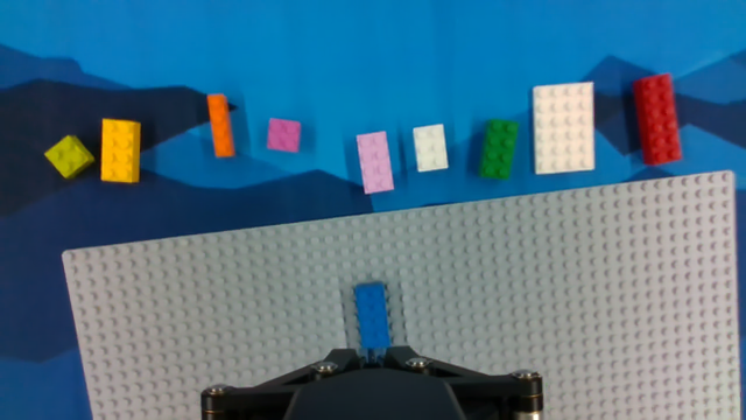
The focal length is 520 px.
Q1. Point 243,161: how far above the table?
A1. 0 millimeters

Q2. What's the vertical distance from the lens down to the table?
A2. 299 millimeters

